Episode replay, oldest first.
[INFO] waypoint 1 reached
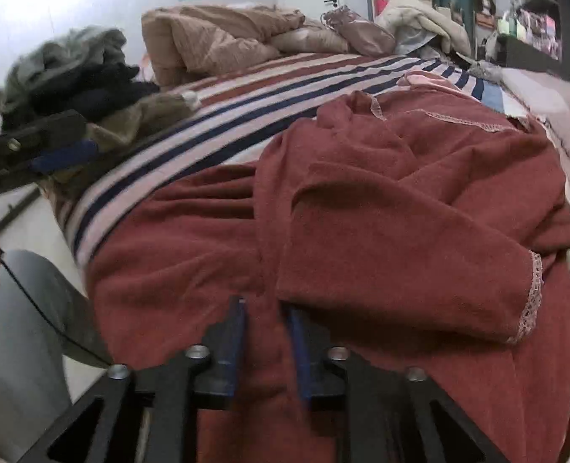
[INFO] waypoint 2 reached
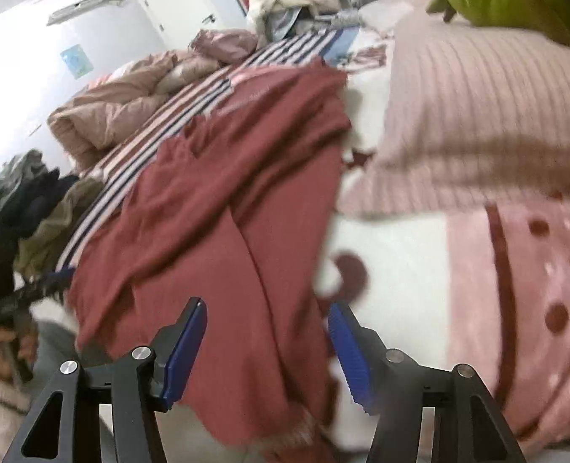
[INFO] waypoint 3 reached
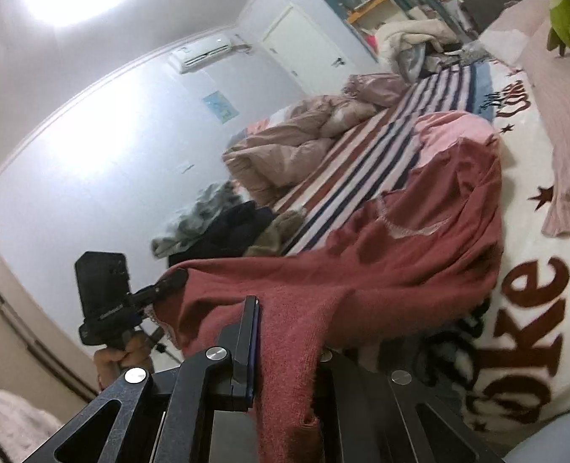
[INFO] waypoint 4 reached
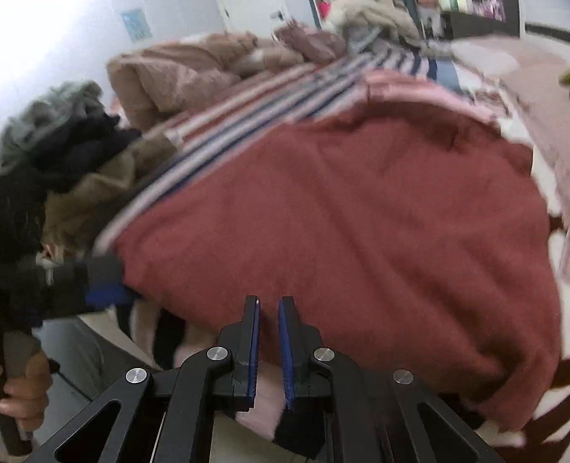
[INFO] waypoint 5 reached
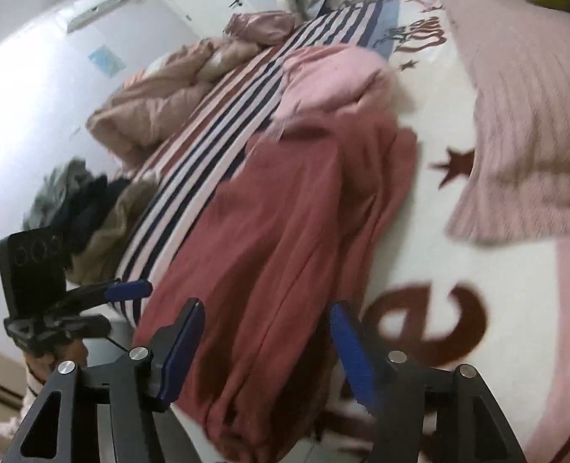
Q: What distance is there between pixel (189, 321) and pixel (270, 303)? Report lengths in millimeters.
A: 53 millimetres
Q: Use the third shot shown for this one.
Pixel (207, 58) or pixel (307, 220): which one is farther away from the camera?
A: pixel (207, 58)
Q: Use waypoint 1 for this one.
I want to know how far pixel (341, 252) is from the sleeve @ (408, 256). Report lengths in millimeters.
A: 29 millimetres
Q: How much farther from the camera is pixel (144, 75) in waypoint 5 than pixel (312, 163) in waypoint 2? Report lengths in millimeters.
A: 817 millimetres
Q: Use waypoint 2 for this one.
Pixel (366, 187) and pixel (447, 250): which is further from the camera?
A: pixel (366, 187)
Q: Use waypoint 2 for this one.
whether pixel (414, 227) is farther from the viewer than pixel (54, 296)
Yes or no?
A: no
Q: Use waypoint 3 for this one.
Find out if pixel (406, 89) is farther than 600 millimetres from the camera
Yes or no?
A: yes
